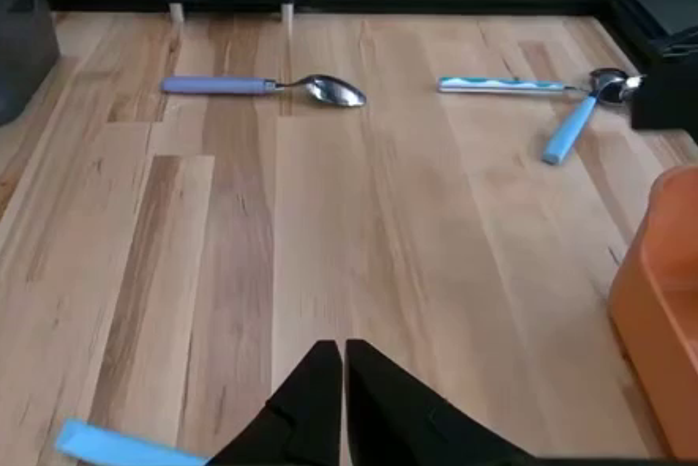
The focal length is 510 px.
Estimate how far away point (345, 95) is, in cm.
40.6
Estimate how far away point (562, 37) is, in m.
0.482
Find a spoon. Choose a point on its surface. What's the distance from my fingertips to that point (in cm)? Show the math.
Where the fingertips would meet: pixel (343, 361), depth: about 10.9 cm
Spoon: pixel (327, 89), depth: about 40.7 cm
Ahead = object depth - fingertip depth = 40.7 - 10.9 = 29.8 cm
Right of the fingertips: about 1.6 cm
Down from the fingertips: about -16.6 cm
Total distance = sqrt(ahead^2 + right^2 + down^2) = sqrt(29.8^2 + 1.6^2 + (-16.6)^2) = 34.1 cm
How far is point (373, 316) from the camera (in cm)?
28.6
